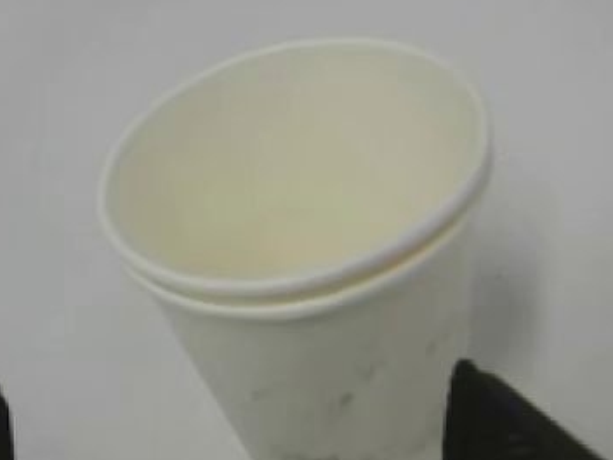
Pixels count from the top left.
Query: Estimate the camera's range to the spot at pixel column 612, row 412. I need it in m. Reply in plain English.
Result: The depth is 0.206 metres.
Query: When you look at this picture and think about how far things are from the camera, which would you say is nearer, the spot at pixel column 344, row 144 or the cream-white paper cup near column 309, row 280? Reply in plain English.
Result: Looks like the cream-white paper cup near column 309, row 280.
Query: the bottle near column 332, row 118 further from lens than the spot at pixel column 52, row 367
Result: I can't see the bottle here.
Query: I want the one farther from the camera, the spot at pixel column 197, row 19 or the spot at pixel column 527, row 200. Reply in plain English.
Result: The spot at pixel column 197, row 19 is more distant.
